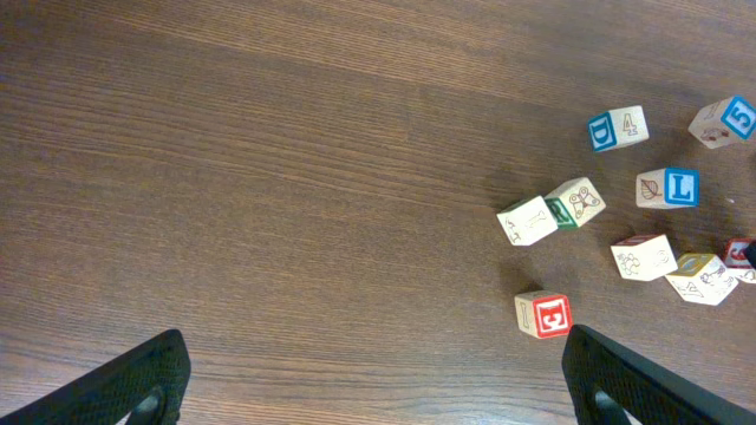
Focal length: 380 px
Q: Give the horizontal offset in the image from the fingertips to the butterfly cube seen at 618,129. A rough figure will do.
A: 0.20m to the right
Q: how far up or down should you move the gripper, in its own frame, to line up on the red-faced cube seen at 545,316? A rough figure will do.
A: 0.13m down
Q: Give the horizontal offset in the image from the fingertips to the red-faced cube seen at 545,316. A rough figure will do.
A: 0.13m to the right
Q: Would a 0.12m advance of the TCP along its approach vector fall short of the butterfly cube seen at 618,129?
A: yes
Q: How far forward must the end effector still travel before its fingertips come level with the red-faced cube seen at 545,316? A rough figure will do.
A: 0.16m
